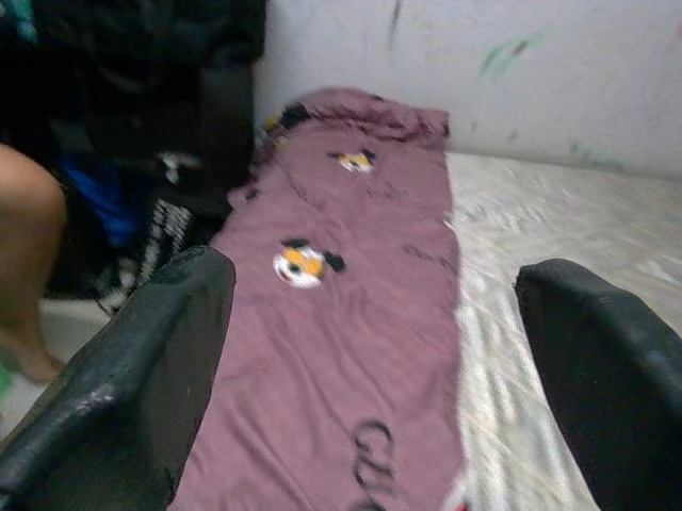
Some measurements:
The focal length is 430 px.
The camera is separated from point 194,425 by 7.9 cm.
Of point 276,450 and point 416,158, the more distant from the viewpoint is point 416,158.
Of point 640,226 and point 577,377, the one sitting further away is point 640,226.
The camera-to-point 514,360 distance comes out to 62.5 cm.
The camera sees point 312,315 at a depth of 64.0 cm.
